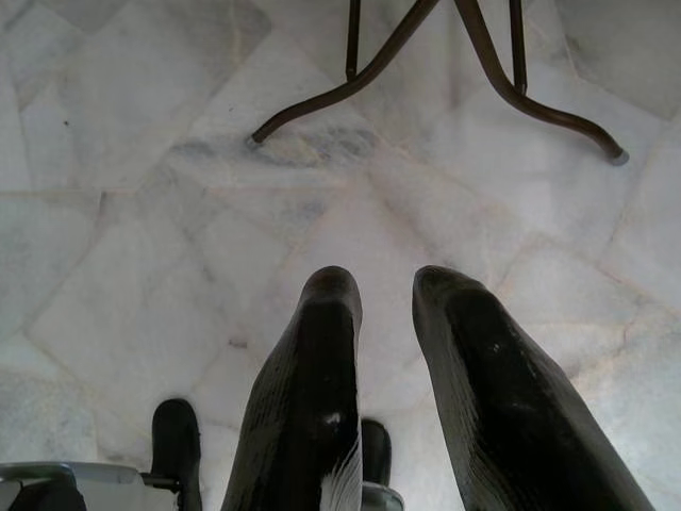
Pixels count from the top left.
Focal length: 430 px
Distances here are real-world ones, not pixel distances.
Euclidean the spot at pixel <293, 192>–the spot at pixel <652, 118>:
645 millimetres.
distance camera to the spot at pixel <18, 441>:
697 millimetres.
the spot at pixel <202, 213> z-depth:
770 millimetres.
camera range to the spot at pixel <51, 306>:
752 millimetres.
